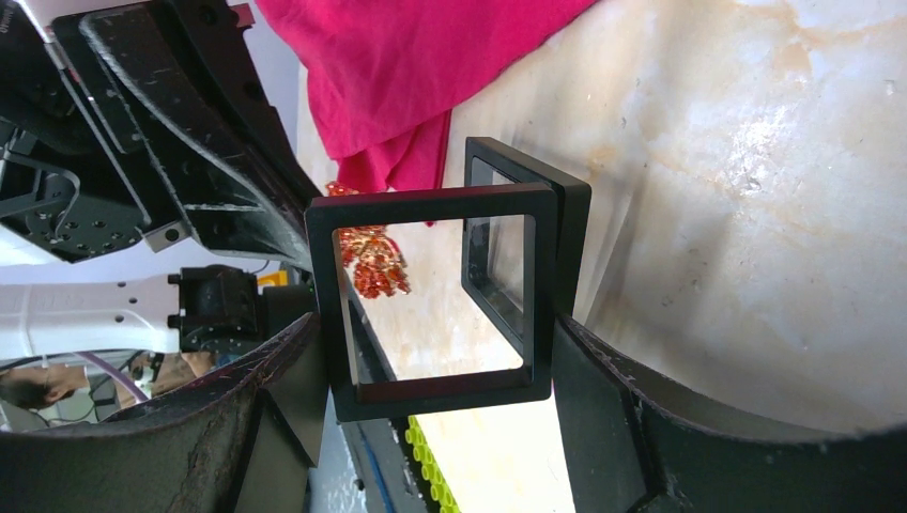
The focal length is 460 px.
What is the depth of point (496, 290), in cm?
18.2
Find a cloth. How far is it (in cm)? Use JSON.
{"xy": [401, 56], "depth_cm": 25.9}
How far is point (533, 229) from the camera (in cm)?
13.0
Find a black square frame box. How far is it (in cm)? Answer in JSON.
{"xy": [388, 400], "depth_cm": 14.3}
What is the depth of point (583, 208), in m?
0.13
